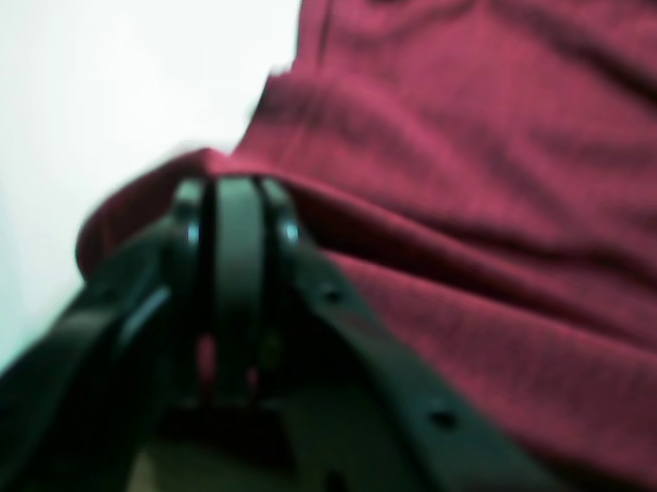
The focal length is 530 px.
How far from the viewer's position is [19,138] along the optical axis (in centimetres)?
21.5

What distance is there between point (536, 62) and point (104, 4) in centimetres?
20.6

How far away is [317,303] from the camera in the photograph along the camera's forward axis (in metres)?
0.087

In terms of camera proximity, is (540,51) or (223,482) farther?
(540,51)

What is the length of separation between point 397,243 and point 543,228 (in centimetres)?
6.9

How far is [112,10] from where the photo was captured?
0.248 m

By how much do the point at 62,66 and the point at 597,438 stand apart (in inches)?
10.06

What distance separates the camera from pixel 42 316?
0.189m

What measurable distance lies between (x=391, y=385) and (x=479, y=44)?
23.1 cm

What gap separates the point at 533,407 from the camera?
0.177m

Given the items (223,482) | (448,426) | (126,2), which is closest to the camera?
(448,426)

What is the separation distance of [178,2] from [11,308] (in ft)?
0.548

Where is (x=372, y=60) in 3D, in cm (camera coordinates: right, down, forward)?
(1.9, -8.5, 25.2)

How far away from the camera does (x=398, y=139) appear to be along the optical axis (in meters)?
0.235

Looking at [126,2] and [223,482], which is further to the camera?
[126,2]

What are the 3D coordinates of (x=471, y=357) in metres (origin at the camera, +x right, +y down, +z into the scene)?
(0.043, 0.035, 0.178)

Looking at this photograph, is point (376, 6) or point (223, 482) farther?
point (376, 6)

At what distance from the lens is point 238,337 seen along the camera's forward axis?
0.327 ft

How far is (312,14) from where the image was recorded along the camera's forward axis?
0.259m

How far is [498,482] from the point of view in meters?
0.060

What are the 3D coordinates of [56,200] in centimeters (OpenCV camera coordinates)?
(-11.4, -2.0, 20.7)

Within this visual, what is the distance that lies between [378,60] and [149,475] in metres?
0.200

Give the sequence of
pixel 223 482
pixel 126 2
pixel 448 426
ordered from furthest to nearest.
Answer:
pixel 126 2, pixel 223 482, pixel 448 426
